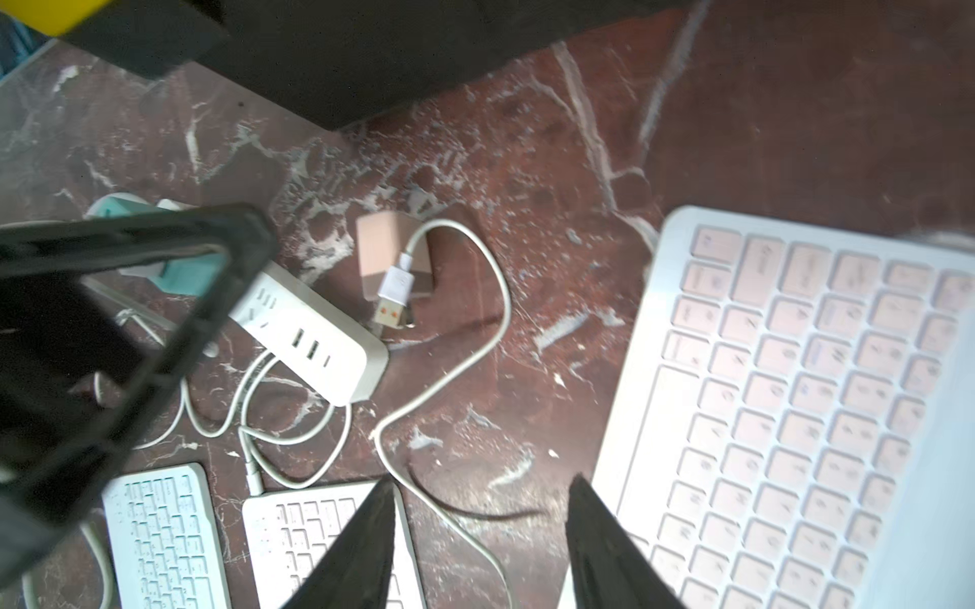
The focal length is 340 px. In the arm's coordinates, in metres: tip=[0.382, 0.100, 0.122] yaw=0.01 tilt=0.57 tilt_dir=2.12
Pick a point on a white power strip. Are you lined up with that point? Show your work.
White power strip: at (316, 339)
Going straight down, the gripper lands at: (540, 397)
Error right in the image ≈ -0.139 m
Error up in the image ≈ 0.029 m
Image right, in the arm's axes = (cos(yaw), sin(yaw)) = (cos(0.01), sin(0.01)) = (1.000, 0.010)
Image up, in the arm's axes = (-sin(yaw), cos(yaw)) = (-0.010, 1.000)
Move = error right × image right + error up × image up = -0.139 × (1.000, 0.010) + 0.029 × (-0.010, 1.000) = (-0.139, 0.028) m
New position = tip + move = (0.382, 0.100) + (-0.139, 0.028) = (0.243, 0.128) m
Distance to move = √((-0.139)² + 0.028²) = 0.142 m
Lined up (within 0.02 m)? 0.142 ≥ 0.02, so no
